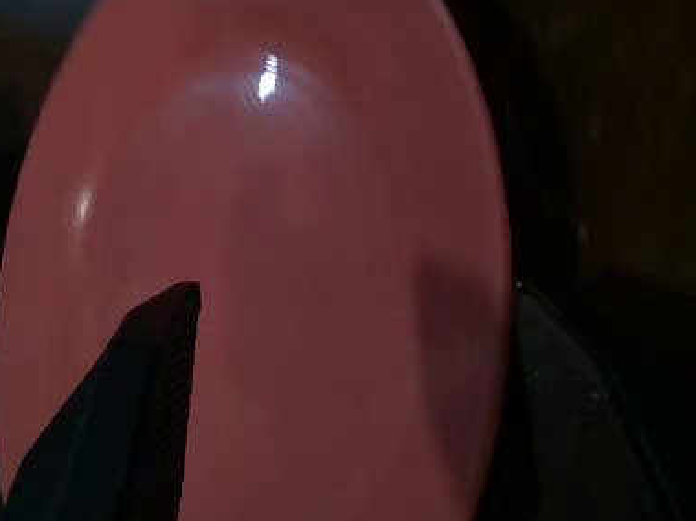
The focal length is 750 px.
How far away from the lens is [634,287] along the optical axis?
132 millimetres

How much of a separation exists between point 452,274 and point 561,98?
0.135 ft

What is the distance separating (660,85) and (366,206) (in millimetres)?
65

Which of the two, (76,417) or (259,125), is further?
(259,125)

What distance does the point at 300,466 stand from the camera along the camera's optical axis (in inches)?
6.80

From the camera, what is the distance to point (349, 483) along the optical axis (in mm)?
159

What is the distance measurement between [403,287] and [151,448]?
0.286 feet

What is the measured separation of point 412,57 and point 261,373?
3.49 inches

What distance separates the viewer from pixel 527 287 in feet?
0.34

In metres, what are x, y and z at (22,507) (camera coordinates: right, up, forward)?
(-0.031, -0.024, 0.070)

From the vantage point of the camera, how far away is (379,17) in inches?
5.96

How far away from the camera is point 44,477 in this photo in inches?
2.81

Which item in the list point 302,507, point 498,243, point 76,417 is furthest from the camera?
point 302,507

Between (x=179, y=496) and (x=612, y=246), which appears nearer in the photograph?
(x=179, y=496)

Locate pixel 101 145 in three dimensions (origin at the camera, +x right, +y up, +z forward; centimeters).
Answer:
(-8.9, 4.1, 25.8)

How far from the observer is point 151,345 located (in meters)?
0.09

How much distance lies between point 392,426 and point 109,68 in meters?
0.16

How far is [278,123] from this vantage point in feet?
0.65

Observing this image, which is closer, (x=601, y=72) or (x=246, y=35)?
(x=601, y=72)

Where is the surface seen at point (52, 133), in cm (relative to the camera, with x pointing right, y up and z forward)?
(-11.0, 4.7, 26.3)

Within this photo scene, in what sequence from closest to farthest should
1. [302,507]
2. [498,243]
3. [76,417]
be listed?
[76,417] → [498,243] → [302,507]

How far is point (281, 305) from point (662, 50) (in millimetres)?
102

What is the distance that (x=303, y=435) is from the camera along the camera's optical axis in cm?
17.4
